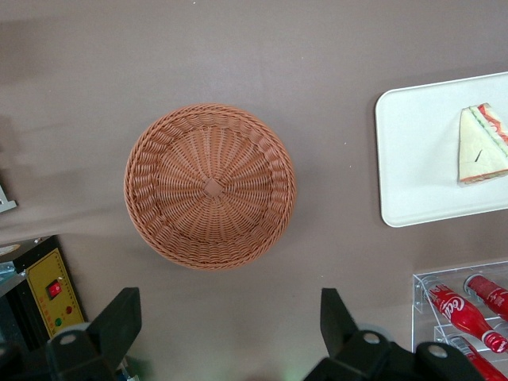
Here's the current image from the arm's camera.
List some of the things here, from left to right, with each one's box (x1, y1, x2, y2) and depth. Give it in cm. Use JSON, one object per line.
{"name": "black and yellow machine", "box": [0, 236, 85, 352], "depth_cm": 50.6}
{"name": "round wicker basket", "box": [125, 104, 296, 270], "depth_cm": 56.6}
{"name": "white rectangular tray", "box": [375, 72, 508, 227], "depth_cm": 57.4}
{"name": "clear plastic bin", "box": [412, 262, 508, 375], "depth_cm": 67.6}
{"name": "red soda bottle", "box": [422, 276, 508, 353], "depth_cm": 54.0}
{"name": "sandwich", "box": [459, 103, 508, 184], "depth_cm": 53.0}
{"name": "red soda bottle", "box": [464, 275, 508, 320], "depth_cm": 58.5}

